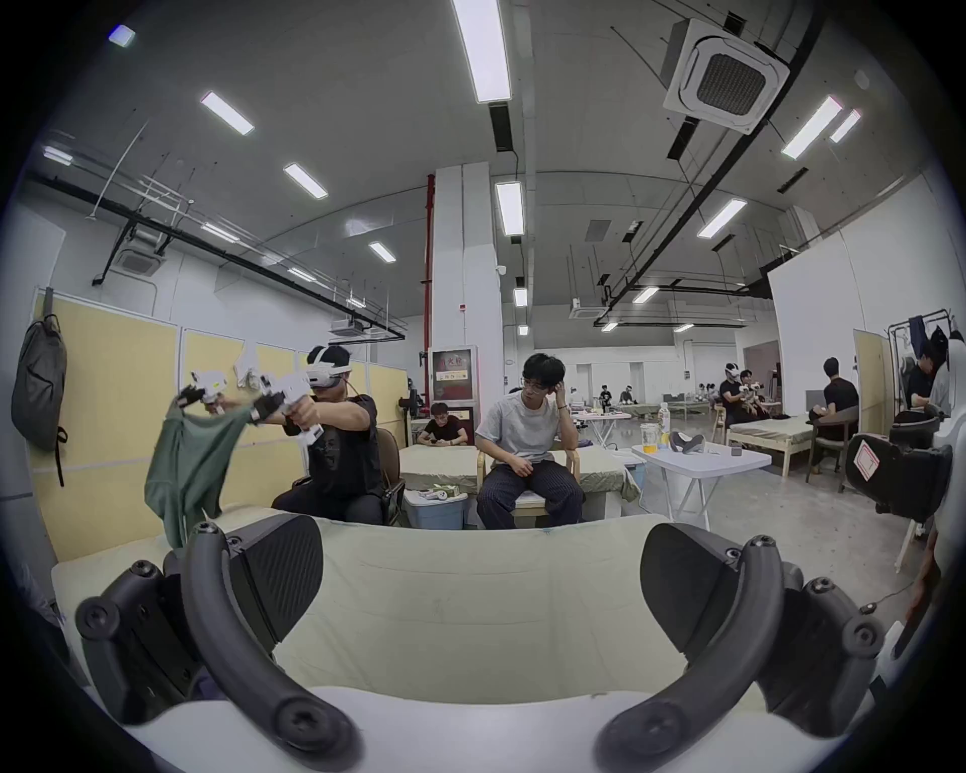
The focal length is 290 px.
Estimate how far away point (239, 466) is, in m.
1.271
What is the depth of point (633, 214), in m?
5.647
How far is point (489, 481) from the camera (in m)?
1.433
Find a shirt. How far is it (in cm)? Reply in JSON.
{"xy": [521, 431], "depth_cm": 155.7}
